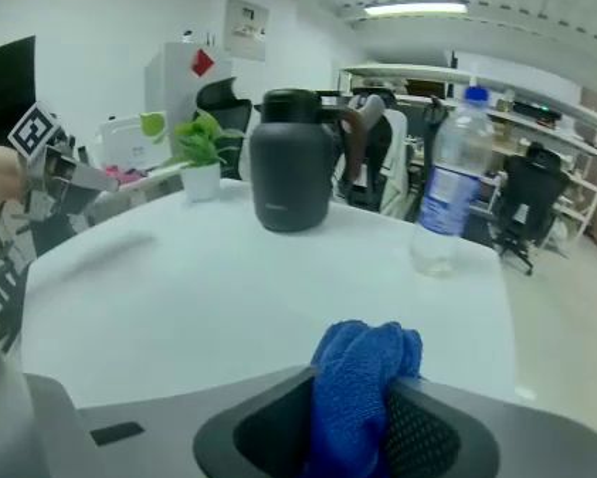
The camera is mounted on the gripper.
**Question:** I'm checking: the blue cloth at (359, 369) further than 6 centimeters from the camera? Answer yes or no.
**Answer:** Yes.

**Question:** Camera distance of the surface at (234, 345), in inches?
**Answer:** About 7.2 inches from the camera.

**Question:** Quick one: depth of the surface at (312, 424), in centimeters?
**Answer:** Roughly 7.4 centimeters from the viewpoint.

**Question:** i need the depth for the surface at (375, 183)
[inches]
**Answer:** Approximately 55.2 inches.

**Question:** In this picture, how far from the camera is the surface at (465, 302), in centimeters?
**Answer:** It's 19.6 centimeters away.

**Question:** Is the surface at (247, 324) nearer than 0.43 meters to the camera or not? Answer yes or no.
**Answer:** Yes.

